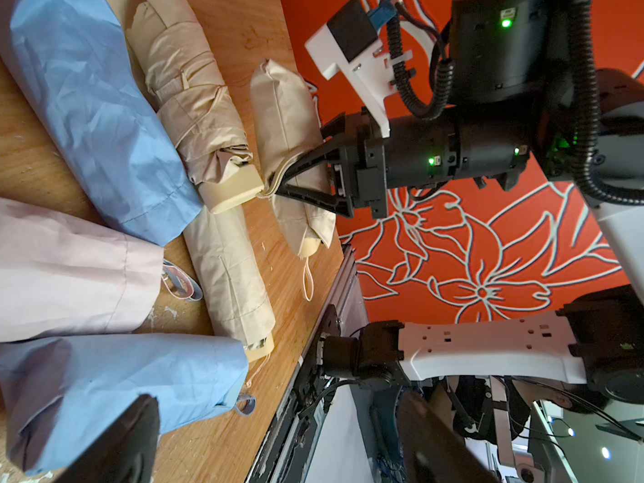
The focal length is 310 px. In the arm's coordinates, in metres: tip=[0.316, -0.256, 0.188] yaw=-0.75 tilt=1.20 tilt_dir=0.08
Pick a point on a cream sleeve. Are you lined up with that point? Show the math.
Cream sleeve: at (285, 122)
Going straight down, the gripper lands at: (73, 380)
Gap right in the image ≈ 0.108 m
Gap up in the image ≈ 0.184 m
Image right, in the arm's axes = (cos(yaw), sin(yaw)) = (cos(-0.75), sin(-0.75)) = (0.732, -0.682)
Image up, in the arm's axes = (-sin(yaw), cos(yaw)) = (0.682, 0.732)
Move = gap right × image right + gap up × image up = 0.108 × (0.732, -0.682) + 0.184 × (0.682, 0.732) = (0.205, 0.061) m
Goal = tip + move = (0.316, -0.256) + (0.205, 0.061) = (0.521, -0.195) m
Distance to move = √(0.205² + 0.061²) = 0.214 m
Lined up (within 0.02 m)? 0.214 ≥ 0.02, so no
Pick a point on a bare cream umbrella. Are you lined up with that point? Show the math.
Bare cream umbrella: at (196, 107)
Going straight down, the gripper lands at: (73, 380)
Gap right in the image ≈ 0.066 m
Gap up in the image ≈ 0.196 m
Image right, in the arm's axes = (cos(yaw), sin(yaw)) = (cos(-0.75), sin(-0.75)) = (0.732, -0.682)
Image up, in the arm's axes = (-sin(yaw), cos(yaw)) = (0.682, 0.732)
Move = gap right × image right + gap up × image up = 0.066 × (0.732, -0.682) + 0.196 × (0.682, 0.732) = (0.182, 0.098) m
Goal = tip + move = (0.316, -0.256) + (0.182, 0.098) = (0.498, -0.158) m
Distance to move = √(0.182² + 0.098²) = 0.207 m
Lined up (within 0.02 m)? 0.207 ≥ 0.02, so no
